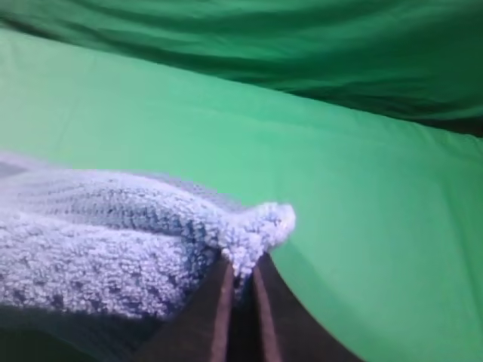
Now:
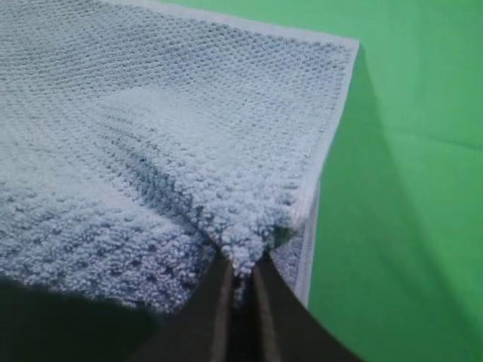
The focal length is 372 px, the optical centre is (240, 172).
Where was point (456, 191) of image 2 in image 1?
out of view
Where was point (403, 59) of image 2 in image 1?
hidden
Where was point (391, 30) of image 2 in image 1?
hidden
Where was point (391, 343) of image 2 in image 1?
out of view
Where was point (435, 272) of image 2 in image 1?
out of view
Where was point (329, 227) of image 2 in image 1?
out of view
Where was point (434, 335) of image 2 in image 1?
out of view
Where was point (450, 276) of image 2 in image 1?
out of view
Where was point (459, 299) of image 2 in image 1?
out of view
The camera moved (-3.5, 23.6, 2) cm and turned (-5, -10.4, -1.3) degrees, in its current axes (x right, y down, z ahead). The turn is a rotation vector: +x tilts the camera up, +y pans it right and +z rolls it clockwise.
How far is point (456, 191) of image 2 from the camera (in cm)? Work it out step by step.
Same point in image 1: out of view, so can't triangulate
Depth by eye ≈ 32.3 cm
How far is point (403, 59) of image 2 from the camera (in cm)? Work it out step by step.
Same point in image 1: hidden, so can't triangulate
Depth by eye ≈ 36.5 cm
